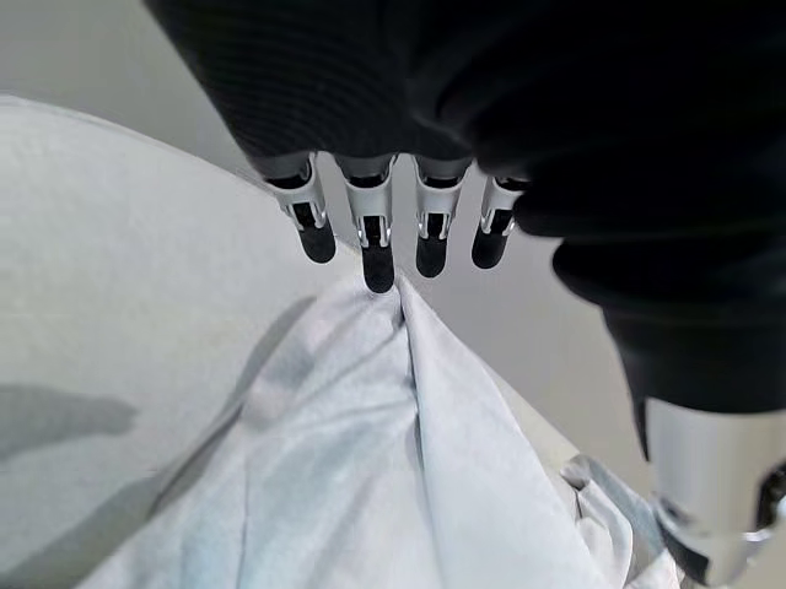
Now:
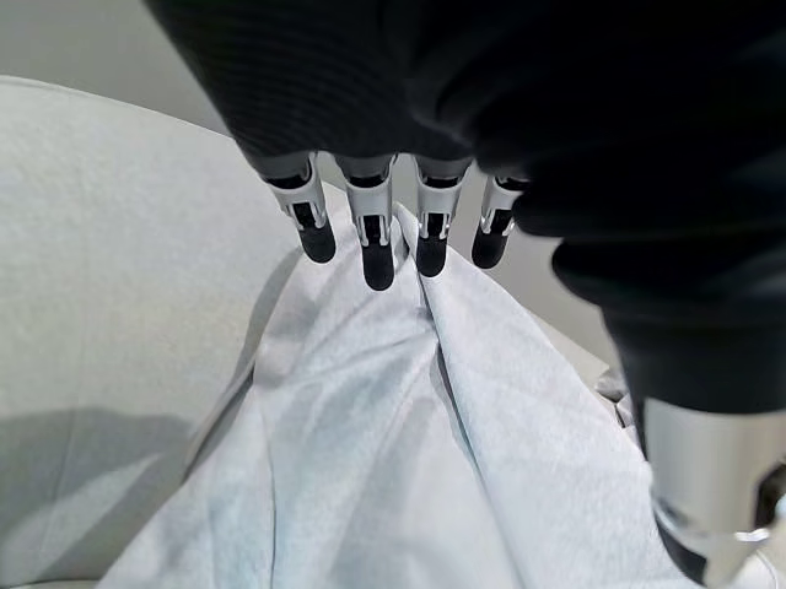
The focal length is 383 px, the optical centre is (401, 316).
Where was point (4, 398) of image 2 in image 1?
[6, 401]
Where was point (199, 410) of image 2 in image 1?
[182, 439]
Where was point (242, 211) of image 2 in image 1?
[260, 260]
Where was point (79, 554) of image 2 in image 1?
[35, 566]
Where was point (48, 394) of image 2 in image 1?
[47, 404]
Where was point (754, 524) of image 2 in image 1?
on the gripper
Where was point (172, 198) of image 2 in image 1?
[201, 240]
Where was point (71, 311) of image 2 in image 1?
[88, 329]
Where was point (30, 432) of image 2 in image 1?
[20, 438]
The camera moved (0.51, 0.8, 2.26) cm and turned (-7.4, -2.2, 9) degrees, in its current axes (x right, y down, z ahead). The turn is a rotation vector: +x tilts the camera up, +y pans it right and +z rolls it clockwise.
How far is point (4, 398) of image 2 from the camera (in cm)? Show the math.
Match in image 1: (6, 401)
Lens distortion: small
Without the rotation = (6, 401) rotated by (7.4, 2.2, -9) degrees = (59, 404)
Parallax in x = 59 - 4 = 55 px
Pixels from centre = 59 - 401 = -342 px
Depth = (focal length · move right - pixels from centre · move ahead) / parallax = (383 · 0.51 - (-342) · 2.26) / 55 = (195.33 - (-772.92)) / 55 = 968.25 / 55 = 17.6 cm
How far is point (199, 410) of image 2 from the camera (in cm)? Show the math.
Match in image 1: (182, 439)
Lens distortion: small
Without the rotation = (182, 439) rotated by (7.4, 2.2, -9) degrees = (225, 414)
Parallax in x = 225 - 199 = 26 px
Pixels from centre = 225 - 401 = -176 px
Depth = (focal length · move right - pixels from centre · move ahead) / parallax = (383 · 0.51 - (-176) · 2.26) / 26 = (195.33 - (-397.76)) / 26 = 593.09 / 26 = 22.8 cm
